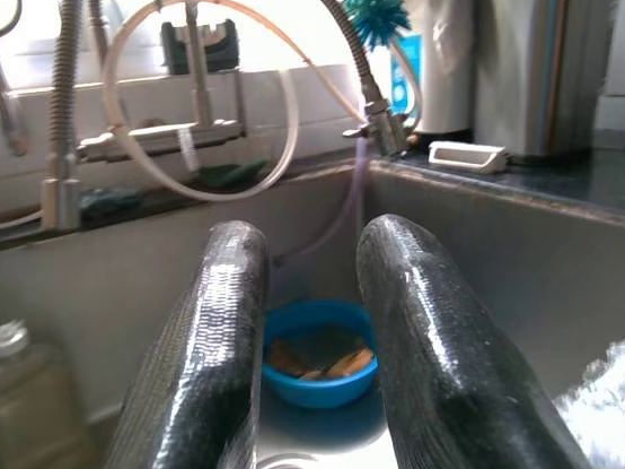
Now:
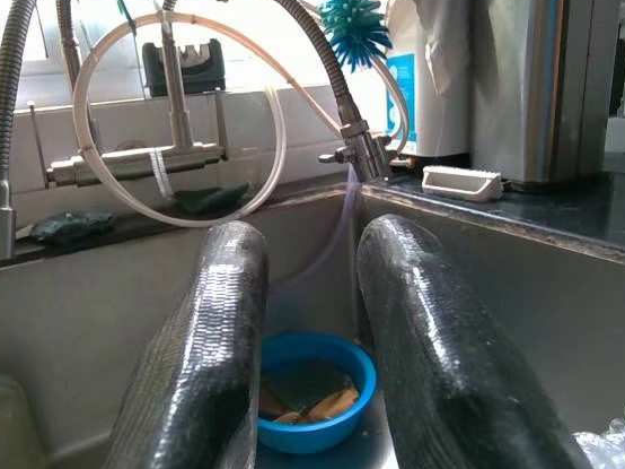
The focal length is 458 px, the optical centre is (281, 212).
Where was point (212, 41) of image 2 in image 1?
[227, 21]
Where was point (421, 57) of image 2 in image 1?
[428, 38]
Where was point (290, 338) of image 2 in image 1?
[305, 305]
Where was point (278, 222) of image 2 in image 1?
[291, 196]
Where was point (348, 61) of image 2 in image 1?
[368, 42]
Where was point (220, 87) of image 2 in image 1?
[237, 66]
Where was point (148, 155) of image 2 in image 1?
[176, 132]
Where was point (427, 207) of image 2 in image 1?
[436, 179]
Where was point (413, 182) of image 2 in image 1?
[419, 157]
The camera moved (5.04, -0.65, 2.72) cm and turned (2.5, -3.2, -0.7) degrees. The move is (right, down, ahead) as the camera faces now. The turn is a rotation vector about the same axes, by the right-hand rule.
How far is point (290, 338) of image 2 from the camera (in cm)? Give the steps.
In image 1: (305, 305)
Lens distortion: small
Corrected for the turn = (305, 305) rotated by (-2.5, 3.2, 0.7) degrees = (330, 327)
Parallax in x = 330 - 290 = 40 px
Pixels from centre = 330 - 281 = 49 px
Depth = (focal length · move right - pixels from centre · move ahead) / parallax = (458 · 5.04 - 49 · 2.72) / 40 = (2308.32 - 133.28) / 40 = 2175.04 / 40 = 54.4 cm
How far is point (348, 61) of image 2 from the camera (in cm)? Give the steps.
In image 1: (368, 42)
Lens distortion: small
Corrected for the turn = (368, 42) rotated by (-2.5, 3.2, 0.7) degrees = (395, 64)
Parallax in x = 395 - 348 = 47 px
Pixels from centre = 395 - 281 = 114 px
Depth = (focal length · move right - pixels from centre · move ahead) / parallax = (458 · 5.04 - 114 · 2.72) / 47 = (2308.32 - 310.08) / 47 = 1998.24 / 47 = 42.5 cm
